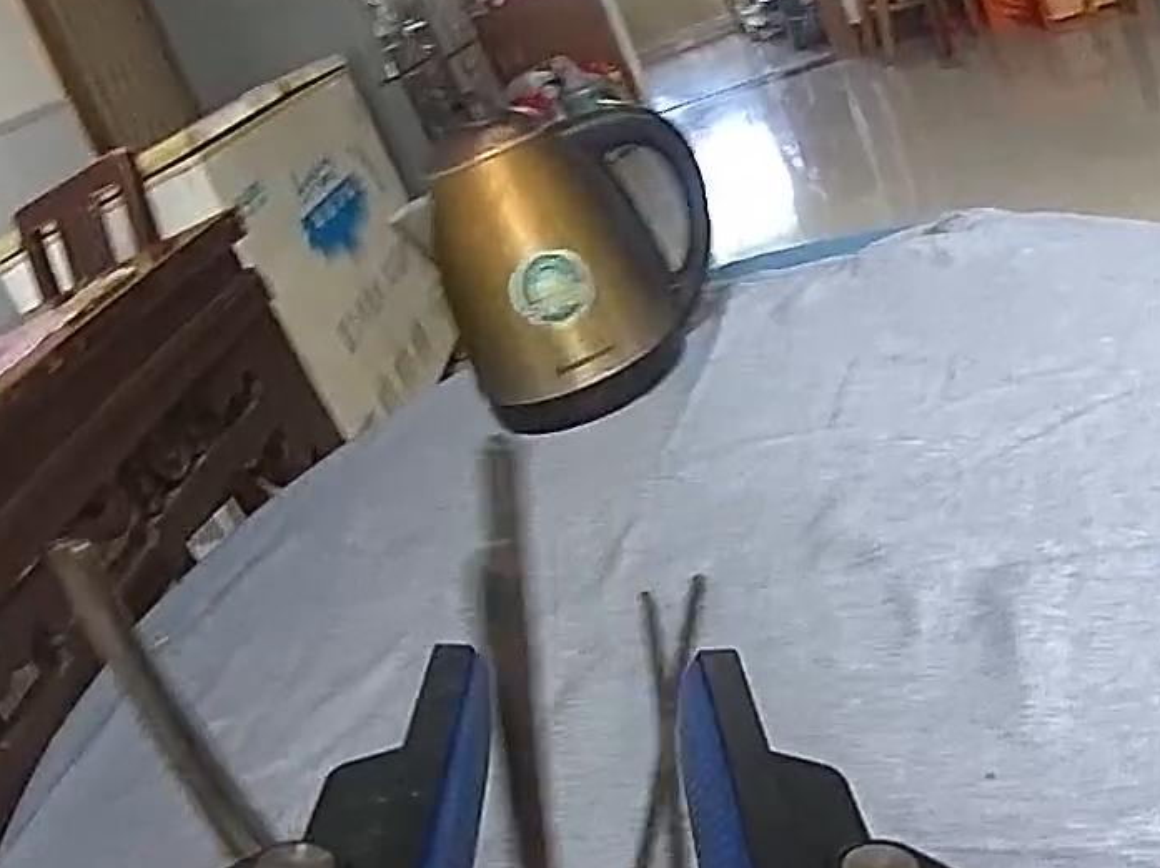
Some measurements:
The brass kettle measures 7.8 inches across.
Between the grey cloth and the brass kettle, the one lying at greater depth is the brass kettle.
